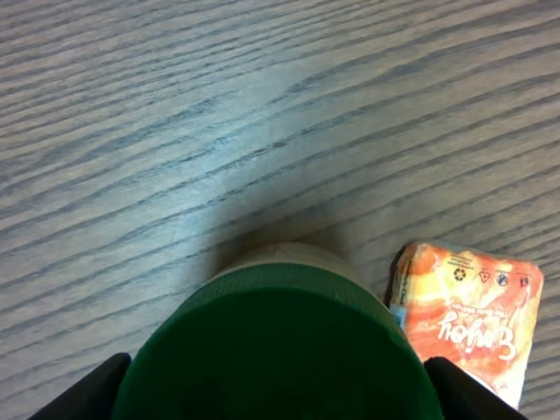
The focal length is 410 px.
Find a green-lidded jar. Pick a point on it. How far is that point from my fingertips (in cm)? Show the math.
Where the fingertips would meet: pixel (291, 377), depth ~ 9.5 cm
Green-lidded jar: pixel (277, 372), depth ~ 7.1 cm
Ahead = object depth - fingertip depth = 7.1 - 9.5 = -2.4 cm
Right of the fingertips ~ -0.2 cm
Down from the fingertips ~ -1.0 cm
Total distance = sqrt(ahead**2 + right**2 + down**2) = sqrt((-2.4)**2 + (-0.2)**2 + (-1.0)**2) = 2.6 cm
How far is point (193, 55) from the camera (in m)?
0.170
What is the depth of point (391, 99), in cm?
17.6
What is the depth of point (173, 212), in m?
0.173
